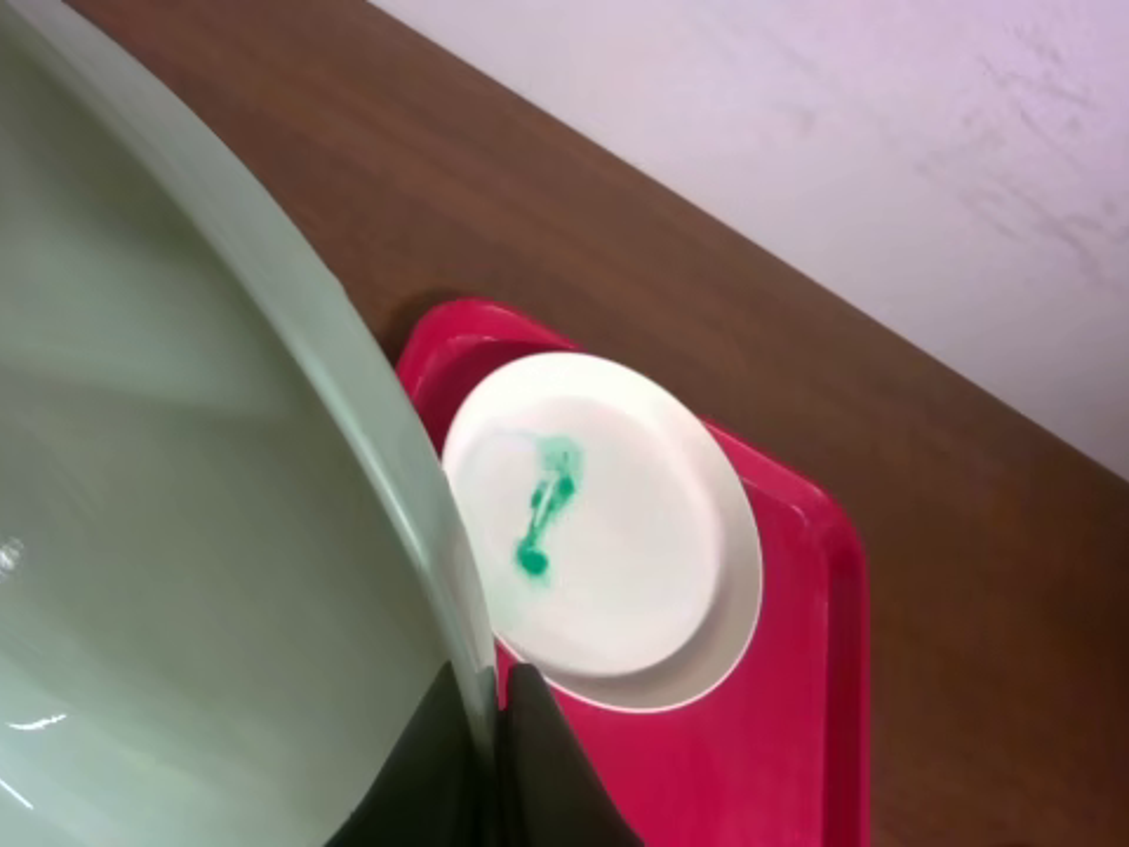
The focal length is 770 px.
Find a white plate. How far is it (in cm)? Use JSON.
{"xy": [596, 483], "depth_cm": 41.0}
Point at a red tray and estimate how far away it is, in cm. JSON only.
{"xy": [732, 772], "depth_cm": 36.7}
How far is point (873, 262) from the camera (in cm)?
58.8
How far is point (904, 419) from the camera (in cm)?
57.8
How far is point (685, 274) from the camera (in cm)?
54.3
